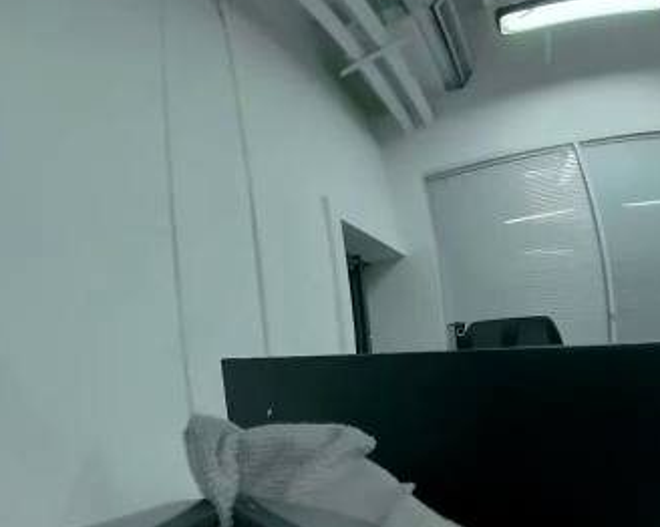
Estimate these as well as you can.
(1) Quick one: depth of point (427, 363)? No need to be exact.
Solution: From where the picture was taken, point (427, 363) is about 12 in away.
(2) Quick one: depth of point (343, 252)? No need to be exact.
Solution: From where the picture was taken, point (343, 252) is about 60 in away.
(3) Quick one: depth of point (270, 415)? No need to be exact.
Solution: From where the picture was taken, point (270, 415) is about 15 in away.
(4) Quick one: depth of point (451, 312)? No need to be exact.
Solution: From where the picture was taken, point (451, 312) is about 95 in away.
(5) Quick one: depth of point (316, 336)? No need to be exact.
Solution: From where the picture was taken, point (316, 336) is about 48 in away.
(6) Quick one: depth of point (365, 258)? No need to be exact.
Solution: From where the picture was taken, point (365, 258) is about 97 in away.
